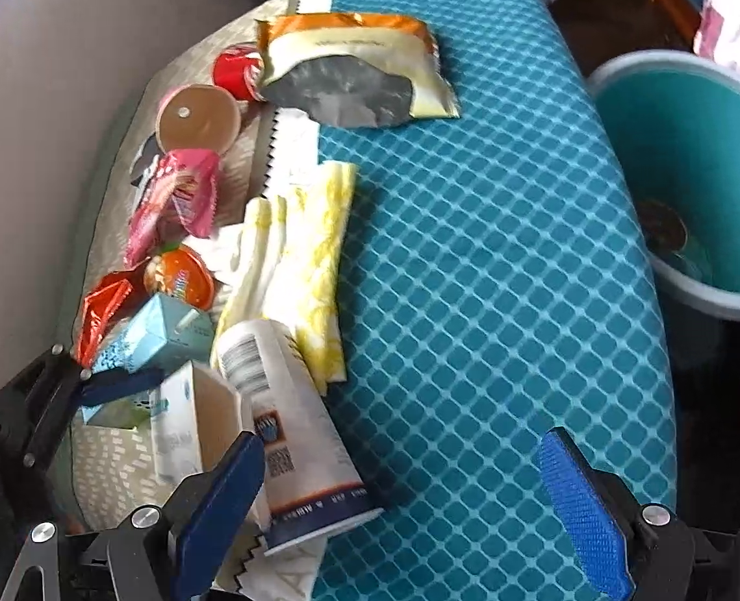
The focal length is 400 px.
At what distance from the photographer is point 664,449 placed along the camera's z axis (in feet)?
0.430

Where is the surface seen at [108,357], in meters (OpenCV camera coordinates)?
(-0.180, 0.035, 0.230)

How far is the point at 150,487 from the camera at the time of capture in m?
0.238

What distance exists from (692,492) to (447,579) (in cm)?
45.7

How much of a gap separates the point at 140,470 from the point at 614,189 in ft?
1.208

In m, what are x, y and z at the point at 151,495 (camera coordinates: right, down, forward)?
(-0.161, 0.136, 0.233)

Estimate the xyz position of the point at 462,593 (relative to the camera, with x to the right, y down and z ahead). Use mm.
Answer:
(39, 131, 140)

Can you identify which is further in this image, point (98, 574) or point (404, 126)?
point (404, 126)

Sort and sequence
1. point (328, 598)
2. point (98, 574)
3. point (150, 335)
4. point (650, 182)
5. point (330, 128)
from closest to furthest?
point (98, 574)
point (328, 598)
point (150, 335)
point (330, 128)
point (650, 182)

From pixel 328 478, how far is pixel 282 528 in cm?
3.0

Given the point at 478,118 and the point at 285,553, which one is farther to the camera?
the point at 478,118

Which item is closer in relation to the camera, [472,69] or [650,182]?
[472,69]

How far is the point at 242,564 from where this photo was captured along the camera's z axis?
174 mm

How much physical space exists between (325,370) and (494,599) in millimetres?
140

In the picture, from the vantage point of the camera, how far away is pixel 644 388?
0.467 ft

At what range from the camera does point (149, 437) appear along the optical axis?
0.866 ft

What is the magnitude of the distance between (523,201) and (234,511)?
18.7cm

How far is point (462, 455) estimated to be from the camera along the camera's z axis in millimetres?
170

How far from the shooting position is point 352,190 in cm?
22.3

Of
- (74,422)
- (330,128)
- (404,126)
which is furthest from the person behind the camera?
(74,422)

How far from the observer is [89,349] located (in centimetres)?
23.4

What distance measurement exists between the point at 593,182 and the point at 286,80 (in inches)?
7.34

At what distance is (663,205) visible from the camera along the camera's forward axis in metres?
0.393
